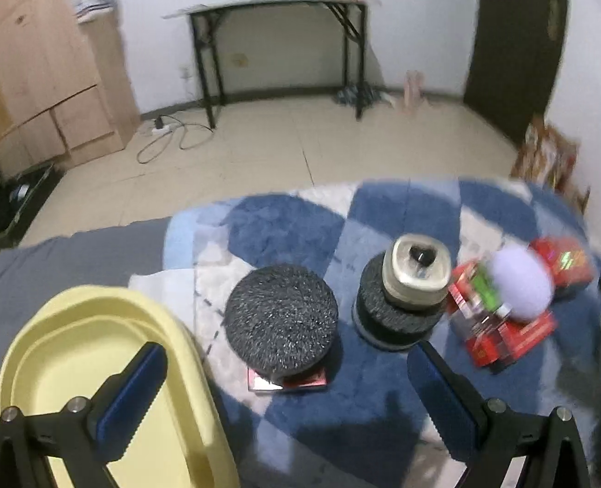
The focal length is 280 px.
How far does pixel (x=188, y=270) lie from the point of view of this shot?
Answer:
24.7 centimetres
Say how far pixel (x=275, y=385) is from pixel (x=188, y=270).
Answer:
13.4 centimetres
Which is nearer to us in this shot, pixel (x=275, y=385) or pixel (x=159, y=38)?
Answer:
pixel (x=275, y=385)
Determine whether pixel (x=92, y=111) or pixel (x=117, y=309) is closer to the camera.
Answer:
pixel (x=117, y=309)
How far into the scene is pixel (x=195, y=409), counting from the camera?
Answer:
15.1 centimetres
